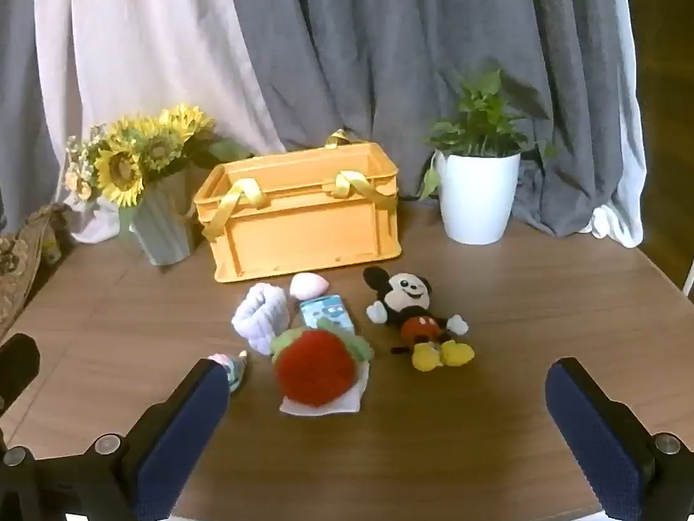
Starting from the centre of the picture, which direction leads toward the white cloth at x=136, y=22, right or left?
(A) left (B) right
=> (A) left
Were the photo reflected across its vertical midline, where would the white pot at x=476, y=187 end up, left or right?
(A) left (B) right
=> (A) left
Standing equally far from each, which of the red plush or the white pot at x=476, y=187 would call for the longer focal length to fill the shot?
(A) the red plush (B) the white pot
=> (A) the red plush
